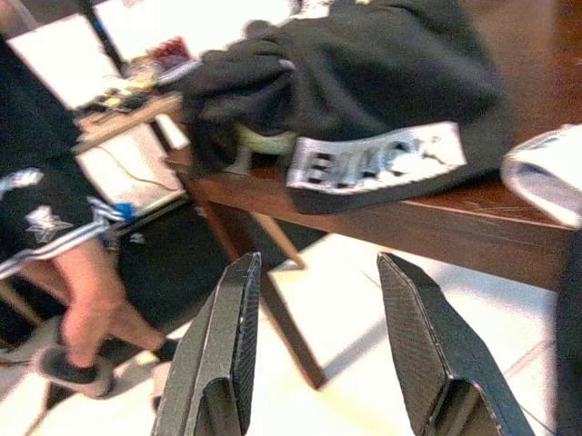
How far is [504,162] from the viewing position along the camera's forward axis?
0.254 m

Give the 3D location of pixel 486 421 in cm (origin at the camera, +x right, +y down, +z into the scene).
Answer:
(3.4, 3.5, 6.3)

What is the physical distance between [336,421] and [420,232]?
2.356 ft

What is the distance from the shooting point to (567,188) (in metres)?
0.200

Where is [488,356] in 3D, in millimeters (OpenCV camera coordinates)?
(39, 28, 72)

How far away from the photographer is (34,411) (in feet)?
4.078

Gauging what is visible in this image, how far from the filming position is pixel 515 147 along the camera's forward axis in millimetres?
268

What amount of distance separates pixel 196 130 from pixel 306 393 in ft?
2.539

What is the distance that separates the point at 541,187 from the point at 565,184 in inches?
0.43

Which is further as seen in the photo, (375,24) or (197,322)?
(375,24)

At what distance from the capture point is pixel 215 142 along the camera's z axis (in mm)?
385

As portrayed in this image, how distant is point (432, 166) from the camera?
0.909ft

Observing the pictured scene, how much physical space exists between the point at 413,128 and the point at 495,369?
25.9cm

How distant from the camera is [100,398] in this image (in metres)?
1.178

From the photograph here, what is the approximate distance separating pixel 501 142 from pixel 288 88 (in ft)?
0.560

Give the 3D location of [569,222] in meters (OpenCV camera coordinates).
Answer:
(0.148, 0.005, 0.194)

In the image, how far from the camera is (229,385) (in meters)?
0.068

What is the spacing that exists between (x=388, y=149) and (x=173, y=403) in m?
0.267

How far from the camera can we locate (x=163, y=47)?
1.167 m

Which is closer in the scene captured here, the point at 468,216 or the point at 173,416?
the point at 173,416
